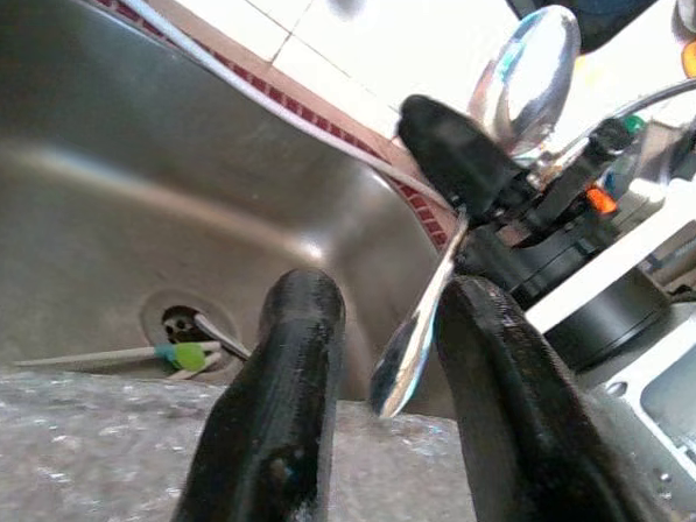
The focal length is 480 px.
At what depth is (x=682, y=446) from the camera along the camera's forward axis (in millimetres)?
142

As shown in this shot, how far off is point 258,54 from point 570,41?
0.366 meters

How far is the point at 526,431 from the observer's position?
2.37 inches

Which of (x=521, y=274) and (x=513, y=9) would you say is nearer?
(x=521, y=274)

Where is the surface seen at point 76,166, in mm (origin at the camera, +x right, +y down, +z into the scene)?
(-231, -81, 403)

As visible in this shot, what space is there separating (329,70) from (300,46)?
0.045 metres

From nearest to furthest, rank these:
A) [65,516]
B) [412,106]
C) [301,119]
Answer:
1. [65,516]
2. [412,106]
3. [301,119]

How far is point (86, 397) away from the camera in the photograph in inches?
4.40

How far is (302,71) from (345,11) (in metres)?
0.076

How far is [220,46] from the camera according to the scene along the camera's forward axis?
42.9cm

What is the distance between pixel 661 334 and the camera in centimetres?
15.3

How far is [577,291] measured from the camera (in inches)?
6.11

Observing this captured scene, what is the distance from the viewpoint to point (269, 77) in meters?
0.465

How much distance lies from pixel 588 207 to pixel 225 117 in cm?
34.6

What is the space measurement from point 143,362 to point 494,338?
1.084 ft

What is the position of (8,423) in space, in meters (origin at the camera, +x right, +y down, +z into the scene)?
(-0.073, 0.035, 0.101)

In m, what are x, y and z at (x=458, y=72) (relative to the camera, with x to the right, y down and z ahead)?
(0.140, -0.238, 0.589)

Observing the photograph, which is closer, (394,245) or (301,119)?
(301,119)

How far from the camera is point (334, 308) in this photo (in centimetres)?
9.0

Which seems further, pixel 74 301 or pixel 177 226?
pixel 177 226

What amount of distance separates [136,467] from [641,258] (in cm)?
16.5

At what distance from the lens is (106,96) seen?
37.9 centimetres

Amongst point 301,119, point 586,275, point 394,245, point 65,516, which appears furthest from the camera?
point 394,245
